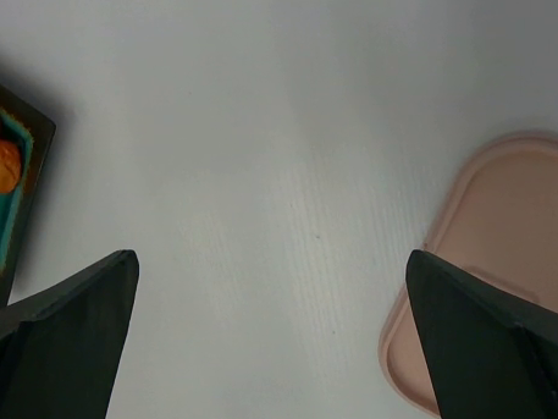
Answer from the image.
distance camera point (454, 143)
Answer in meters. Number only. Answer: 0.275
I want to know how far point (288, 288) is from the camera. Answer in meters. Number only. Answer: 0.342
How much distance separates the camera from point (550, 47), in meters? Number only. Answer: 0.245
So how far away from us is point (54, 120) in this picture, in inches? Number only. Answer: 15.6
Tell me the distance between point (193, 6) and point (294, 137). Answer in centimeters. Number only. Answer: 11.4
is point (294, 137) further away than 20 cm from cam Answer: yep
